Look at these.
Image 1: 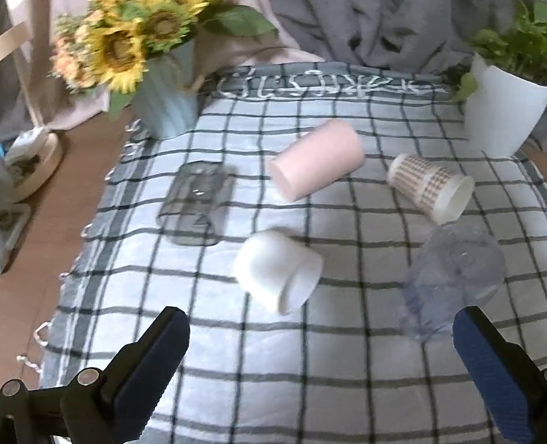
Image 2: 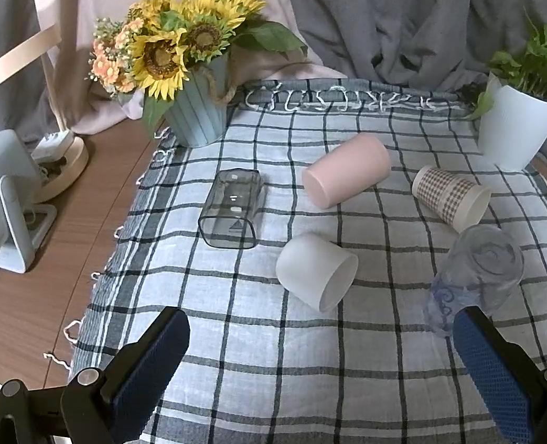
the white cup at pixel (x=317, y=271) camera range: 298 mm.
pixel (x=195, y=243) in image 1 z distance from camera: 382 mm.
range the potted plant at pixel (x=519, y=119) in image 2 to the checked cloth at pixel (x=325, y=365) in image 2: 457 mm.
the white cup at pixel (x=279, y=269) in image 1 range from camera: 276 mm.
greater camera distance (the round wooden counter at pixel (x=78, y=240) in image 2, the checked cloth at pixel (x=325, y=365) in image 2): The round wooden counter.
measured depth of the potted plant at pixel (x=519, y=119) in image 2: 376 mm.
